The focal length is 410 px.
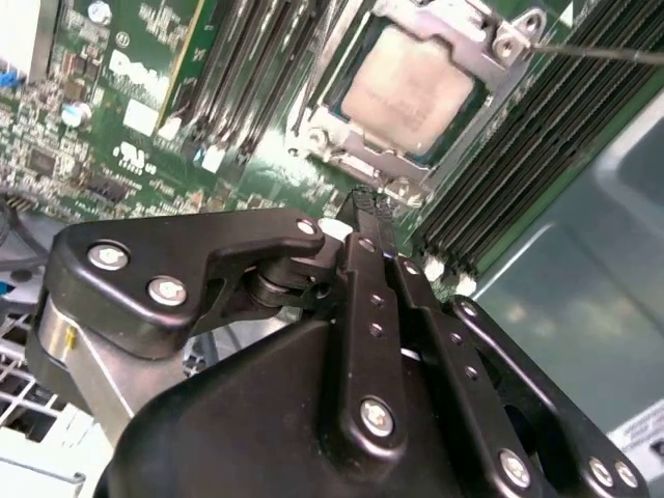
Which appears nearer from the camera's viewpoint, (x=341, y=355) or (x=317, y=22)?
(x=341, y=355)

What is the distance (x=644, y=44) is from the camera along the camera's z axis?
0.16m

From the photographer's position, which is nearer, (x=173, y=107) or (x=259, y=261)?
(x=259, y=261)

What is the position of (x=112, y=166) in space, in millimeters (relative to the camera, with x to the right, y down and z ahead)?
(-104, -39, 196)

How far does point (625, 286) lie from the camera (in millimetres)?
147

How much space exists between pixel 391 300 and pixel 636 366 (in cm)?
9.4

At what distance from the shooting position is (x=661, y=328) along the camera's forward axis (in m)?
0.13

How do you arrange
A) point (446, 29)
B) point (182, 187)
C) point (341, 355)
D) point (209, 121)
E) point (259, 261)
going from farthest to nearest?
point (182, 187), point (209, 121), point (446, 29), point (259, 261), point (341, 355)

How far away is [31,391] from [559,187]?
0.911 ft

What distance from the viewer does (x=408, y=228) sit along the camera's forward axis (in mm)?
208

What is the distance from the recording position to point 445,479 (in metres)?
0.07

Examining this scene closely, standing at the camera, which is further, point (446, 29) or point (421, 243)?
point (421, 243)

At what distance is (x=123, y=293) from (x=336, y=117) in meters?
0.13

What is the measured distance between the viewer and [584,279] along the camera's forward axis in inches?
6.46

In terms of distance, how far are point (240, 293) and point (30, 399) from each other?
0.17 m

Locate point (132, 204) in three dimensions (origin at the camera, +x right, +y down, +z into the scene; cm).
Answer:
(-10.0, -2.1, 20.6)

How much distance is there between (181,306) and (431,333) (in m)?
0.06

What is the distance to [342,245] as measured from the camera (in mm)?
123

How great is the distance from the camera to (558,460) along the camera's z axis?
8.3cm

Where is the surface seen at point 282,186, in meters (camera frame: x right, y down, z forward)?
(-0.023, -0.029, 0.198)

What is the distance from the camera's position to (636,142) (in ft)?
0.57

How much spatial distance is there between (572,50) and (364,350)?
0.499 feet

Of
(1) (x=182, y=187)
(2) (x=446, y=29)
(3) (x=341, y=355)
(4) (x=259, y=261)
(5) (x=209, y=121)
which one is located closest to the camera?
(3) (x=341, y=355)
